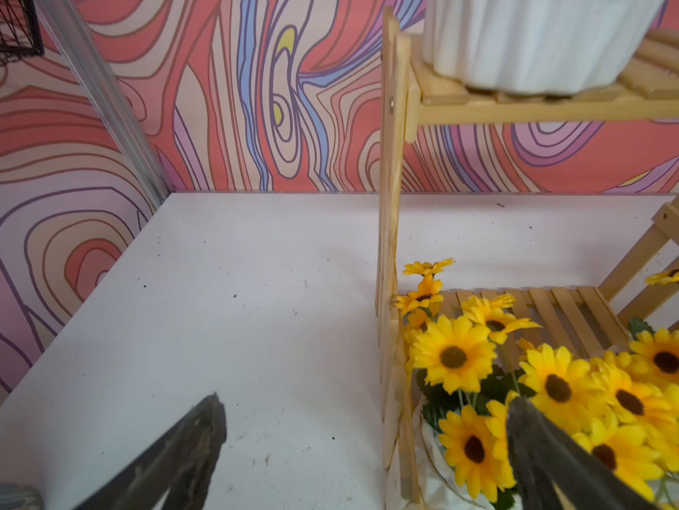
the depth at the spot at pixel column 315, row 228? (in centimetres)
49.3 cm
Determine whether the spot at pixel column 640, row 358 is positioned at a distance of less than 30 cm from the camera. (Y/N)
Y
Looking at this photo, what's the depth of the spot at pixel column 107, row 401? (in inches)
13.0 in
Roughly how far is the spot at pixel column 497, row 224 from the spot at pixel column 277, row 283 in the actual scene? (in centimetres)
37.3 cm
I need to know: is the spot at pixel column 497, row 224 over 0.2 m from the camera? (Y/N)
Y
